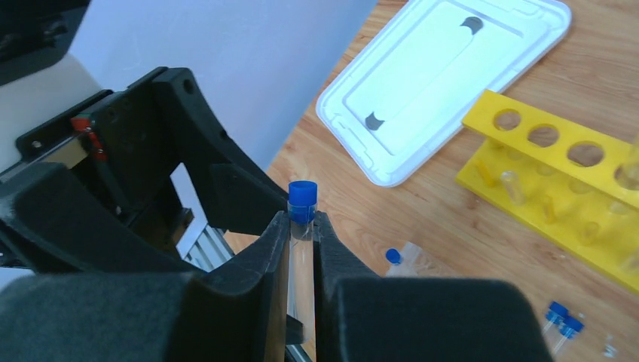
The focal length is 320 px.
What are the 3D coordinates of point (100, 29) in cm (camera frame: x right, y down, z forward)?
(-26.4, -18.3, 39.2)

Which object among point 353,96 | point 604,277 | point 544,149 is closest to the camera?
point 544,149

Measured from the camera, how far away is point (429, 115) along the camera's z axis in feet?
1.40

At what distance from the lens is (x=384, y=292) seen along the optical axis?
0.03 meters

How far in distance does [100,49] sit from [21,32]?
367mm

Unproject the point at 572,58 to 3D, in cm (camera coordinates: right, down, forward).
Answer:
(28.1, -13.2, 35.2)

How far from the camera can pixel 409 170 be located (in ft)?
1.33

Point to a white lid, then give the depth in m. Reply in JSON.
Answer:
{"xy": [444, 83], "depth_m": 0.429}

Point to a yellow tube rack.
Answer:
(557, 181)

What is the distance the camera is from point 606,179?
23.0 cm

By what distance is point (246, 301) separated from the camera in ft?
0.18

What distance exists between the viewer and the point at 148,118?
0.15 metres

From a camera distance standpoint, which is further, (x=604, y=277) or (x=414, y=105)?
(x=414, y=105)

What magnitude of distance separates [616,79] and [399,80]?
0.24 meters

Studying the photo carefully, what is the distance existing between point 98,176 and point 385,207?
34.2 cm

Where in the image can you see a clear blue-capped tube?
(302, 197)

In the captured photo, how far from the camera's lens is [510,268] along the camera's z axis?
1.059 feet

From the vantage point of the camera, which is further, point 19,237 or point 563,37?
point 563,37

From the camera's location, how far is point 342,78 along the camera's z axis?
53.1 cm

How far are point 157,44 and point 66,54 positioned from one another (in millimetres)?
355
